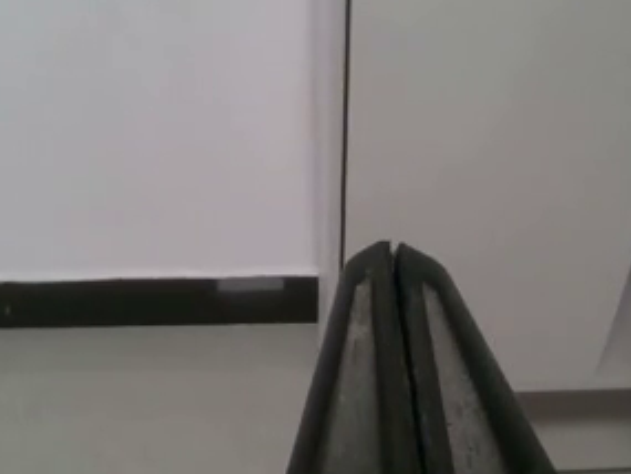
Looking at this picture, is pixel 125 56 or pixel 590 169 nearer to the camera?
pixel 590 169

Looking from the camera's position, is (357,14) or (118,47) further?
(118,47)

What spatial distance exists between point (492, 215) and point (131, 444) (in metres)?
0.427

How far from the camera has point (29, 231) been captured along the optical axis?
764 millimetres

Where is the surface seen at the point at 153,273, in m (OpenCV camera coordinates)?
(-0.176, 0.041, 0.793)

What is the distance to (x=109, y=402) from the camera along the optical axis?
745 millimetres

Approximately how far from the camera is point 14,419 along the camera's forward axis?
2.392ft

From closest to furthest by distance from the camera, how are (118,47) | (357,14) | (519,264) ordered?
(357,14) < (519,264) < (118,47)

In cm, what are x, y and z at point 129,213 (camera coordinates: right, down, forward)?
(-19.2, -2.3, 75.8)

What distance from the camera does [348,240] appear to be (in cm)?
50.6

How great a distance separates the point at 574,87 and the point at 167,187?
42.6 cm

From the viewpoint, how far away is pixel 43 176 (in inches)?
28.89

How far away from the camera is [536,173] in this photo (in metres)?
0.491

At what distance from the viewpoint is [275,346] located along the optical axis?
0.798 meters

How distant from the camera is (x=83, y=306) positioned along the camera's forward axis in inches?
31.40

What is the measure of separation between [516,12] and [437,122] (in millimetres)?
79

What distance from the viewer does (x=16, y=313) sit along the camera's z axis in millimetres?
799

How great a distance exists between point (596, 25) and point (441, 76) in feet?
0.315

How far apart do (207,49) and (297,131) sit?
4.47 inches

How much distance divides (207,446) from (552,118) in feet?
1.482

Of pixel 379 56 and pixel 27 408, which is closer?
pixel 379 56

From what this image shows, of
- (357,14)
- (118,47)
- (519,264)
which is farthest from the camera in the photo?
(118,47)

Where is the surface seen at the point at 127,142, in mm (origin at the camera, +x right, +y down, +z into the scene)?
(-183, -90, 719)
